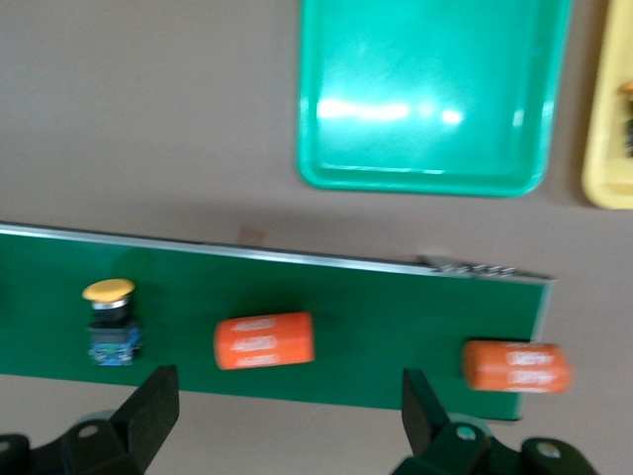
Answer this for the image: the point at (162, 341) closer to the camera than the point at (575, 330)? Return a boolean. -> true
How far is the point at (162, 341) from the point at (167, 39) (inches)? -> That's roughly 12.0 inches.
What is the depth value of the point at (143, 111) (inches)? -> Depth: 15.8 inches.
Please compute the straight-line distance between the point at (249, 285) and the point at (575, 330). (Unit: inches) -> Around 15.1 inches.
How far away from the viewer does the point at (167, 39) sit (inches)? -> Depth: 15.2 inches.
